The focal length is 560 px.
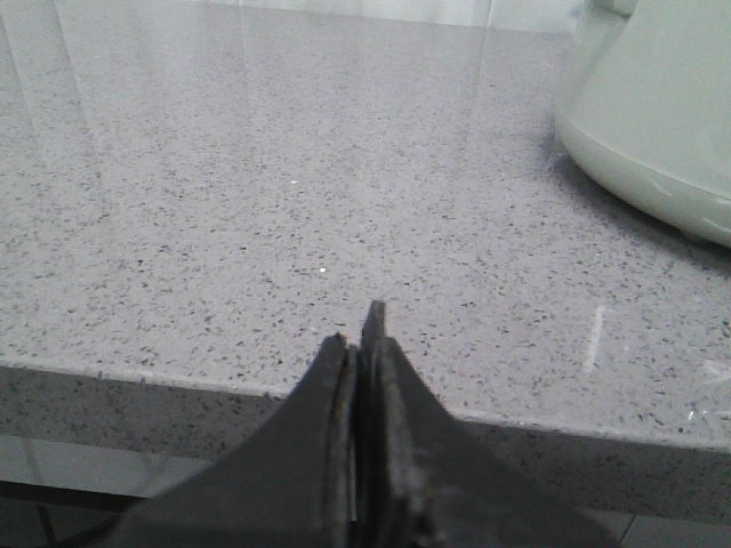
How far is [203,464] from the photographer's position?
0.208 meters

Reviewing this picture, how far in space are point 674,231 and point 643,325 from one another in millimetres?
91

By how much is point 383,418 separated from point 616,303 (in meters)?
0.173

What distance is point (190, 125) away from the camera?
0.376m

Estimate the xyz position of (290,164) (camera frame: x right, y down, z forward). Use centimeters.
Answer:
(-4.5, -5.0, 33.1)

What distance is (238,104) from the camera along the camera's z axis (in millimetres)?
415

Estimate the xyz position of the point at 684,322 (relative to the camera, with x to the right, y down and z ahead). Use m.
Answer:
(0.127, 0.029, 0.225)

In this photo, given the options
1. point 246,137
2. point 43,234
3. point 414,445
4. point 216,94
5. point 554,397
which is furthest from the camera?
point 216,94

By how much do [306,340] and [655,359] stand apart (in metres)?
0.127

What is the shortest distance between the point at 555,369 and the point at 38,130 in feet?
1.091

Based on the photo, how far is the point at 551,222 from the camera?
0.290 m

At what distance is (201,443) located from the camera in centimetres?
19.3

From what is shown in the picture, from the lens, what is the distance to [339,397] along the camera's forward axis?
10.2 centimetres

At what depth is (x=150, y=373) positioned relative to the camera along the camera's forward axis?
0.186 meters

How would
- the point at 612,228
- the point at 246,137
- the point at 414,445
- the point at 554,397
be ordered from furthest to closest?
the point at 246,137
the point at 612,228
the point at 554,397
the point at 414,445

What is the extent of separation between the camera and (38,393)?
18.9cm

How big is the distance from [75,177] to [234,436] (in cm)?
18.7

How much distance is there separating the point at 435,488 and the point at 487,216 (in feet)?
0.782

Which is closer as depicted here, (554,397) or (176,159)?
(554,397)

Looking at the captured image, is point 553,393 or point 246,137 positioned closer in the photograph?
point 553,393

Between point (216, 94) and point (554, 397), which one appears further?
point (216, 94)

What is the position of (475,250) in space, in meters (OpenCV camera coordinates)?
(0.051, 0.001, 0.262)

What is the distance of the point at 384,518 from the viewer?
0.072 metres
